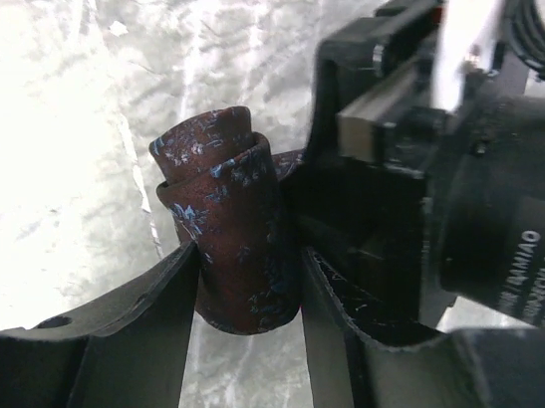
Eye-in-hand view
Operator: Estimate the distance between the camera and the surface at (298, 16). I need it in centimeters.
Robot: 20.8 centimetres
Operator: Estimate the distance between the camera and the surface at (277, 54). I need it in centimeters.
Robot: 20.6 centimetres
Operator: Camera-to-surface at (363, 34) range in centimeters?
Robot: 8.6 centimetres
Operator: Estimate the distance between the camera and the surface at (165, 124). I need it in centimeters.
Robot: 18.9 centimetres
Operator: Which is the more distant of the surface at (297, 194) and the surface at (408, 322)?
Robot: the surface at (297, 194)
